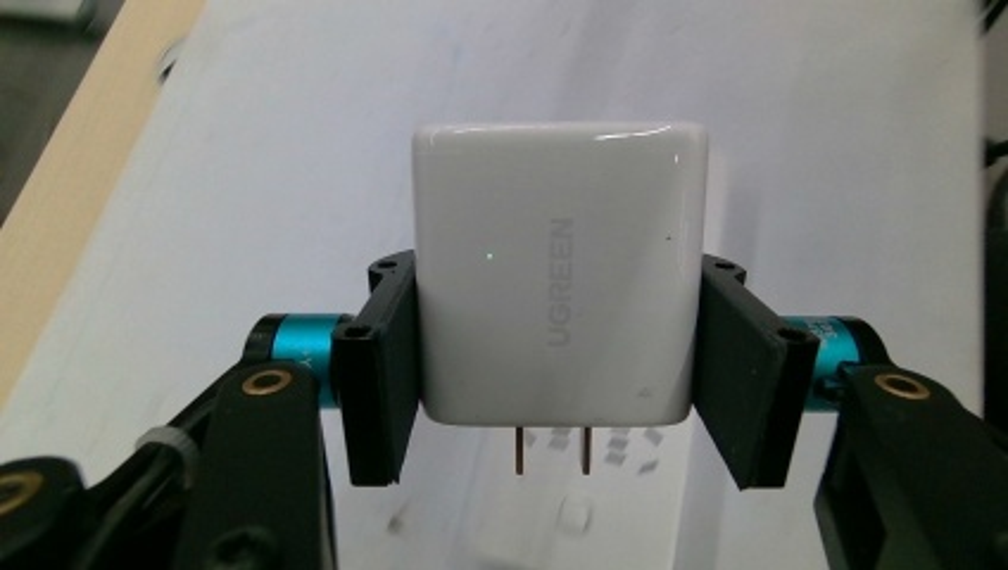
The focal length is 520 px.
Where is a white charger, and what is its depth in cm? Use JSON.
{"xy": [557, 205], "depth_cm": 8.6}
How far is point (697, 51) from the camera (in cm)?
31.5
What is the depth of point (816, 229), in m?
0.274
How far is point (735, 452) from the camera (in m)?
0.081
